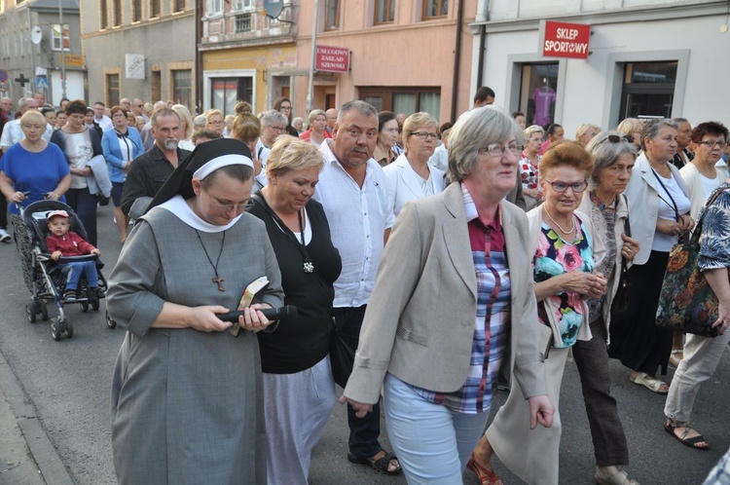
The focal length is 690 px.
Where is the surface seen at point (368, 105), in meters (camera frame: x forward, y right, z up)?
(4.15, 0.02, 0.82)

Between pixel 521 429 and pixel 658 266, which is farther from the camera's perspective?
pixel 658 266

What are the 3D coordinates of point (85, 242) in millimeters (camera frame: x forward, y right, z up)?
(6930, -2811, -5)

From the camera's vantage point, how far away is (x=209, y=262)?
109 inches

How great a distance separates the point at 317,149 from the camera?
3.46 meters

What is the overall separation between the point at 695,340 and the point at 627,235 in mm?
873

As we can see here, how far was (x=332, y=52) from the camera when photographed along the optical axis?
65.6 ft

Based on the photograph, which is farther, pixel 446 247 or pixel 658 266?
pixel 658 266

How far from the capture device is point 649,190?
17.2ft

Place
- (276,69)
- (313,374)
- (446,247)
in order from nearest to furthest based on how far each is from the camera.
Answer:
1. (446,247)
2. (313,374)
3. (276,69)

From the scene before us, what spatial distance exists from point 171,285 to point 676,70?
1230 centimetres

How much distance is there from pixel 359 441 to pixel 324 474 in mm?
286

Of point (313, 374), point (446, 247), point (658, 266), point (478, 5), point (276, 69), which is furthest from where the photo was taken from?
point (276, 69)

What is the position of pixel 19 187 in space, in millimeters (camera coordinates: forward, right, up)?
(7609, -3806, 607)

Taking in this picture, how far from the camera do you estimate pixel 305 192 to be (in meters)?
3.34

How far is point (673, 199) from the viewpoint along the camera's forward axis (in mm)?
5402

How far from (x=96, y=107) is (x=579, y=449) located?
15.9m

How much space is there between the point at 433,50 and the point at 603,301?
48.5ft

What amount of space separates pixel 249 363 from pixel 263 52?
78.4ft

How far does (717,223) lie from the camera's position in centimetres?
405

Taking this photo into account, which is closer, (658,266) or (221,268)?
(221,268)

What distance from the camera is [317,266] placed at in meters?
3.41

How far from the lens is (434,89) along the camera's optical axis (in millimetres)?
18203
